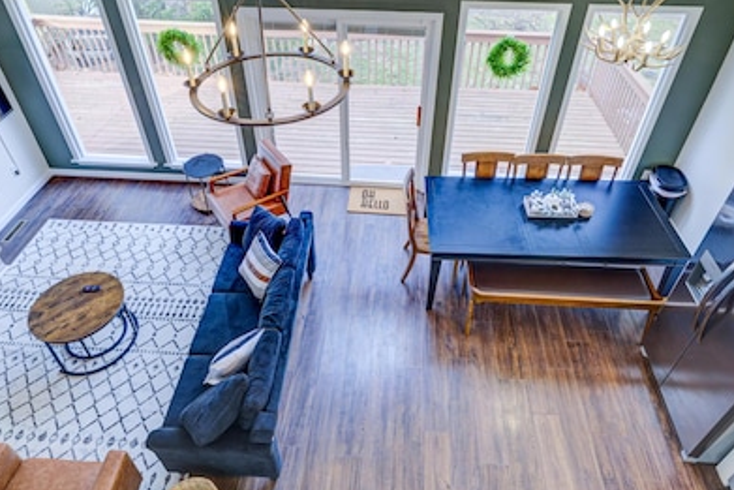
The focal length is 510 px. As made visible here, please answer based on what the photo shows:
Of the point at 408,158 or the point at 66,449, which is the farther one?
the point at 408,158

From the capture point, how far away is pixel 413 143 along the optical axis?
239 inches

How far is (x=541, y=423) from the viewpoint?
4066 mm

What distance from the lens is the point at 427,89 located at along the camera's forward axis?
5251 millimetres

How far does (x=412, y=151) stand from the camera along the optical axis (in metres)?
6.15

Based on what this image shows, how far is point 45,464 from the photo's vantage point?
11.1 feet

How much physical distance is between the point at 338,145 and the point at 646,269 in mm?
3624

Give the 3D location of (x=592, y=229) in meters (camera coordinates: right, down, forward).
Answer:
(1.95, -0.14, 4.35)

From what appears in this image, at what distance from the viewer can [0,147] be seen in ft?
18.5

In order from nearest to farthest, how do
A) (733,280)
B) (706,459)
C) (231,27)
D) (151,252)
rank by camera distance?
(231,27) → (733,280) → (706,459) → (151,252)

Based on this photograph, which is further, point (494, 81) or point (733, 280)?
point (494, 81)

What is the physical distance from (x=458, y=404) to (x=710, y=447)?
69.4 inches

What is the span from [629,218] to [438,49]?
7.94 ft

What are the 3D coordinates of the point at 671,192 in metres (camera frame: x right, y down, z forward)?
(3.16, -0.56, 5.17)

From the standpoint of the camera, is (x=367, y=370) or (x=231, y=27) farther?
(x=367, y=370)

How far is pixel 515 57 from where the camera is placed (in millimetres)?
4849

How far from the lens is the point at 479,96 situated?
231 inches

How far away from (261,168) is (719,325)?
4.15 meters

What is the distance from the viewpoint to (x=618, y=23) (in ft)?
11.7

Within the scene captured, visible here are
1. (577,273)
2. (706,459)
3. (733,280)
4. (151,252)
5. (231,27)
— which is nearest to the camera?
(231,27)

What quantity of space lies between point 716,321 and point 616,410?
3.69ft

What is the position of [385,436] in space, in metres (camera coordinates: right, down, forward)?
(0.15, 1.44, 3.99)

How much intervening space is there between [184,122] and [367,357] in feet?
12.4
